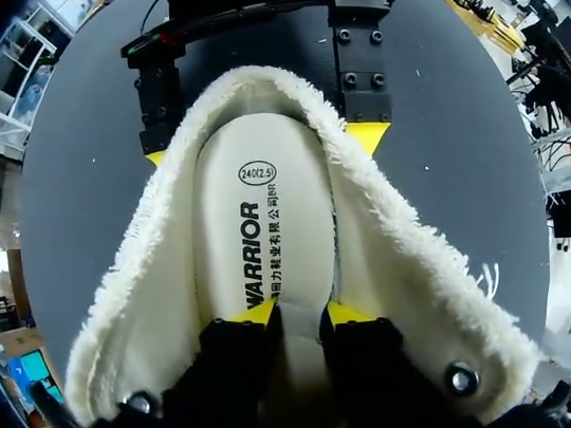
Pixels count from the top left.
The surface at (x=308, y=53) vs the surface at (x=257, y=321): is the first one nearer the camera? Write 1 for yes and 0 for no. 0
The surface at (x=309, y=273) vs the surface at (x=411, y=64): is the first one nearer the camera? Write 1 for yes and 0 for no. 1
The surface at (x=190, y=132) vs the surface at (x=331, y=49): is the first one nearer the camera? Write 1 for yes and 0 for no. 1
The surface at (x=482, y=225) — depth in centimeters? Around 11.1 centimetres.
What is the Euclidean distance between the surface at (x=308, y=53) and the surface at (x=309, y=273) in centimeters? Best guess: 14.5 centimetres.
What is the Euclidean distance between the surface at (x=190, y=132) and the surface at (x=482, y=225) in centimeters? They're about 18.2 centimetres apart.
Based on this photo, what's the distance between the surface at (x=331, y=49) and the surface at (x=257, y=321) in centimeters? Straight line: 17.6 centimetres.
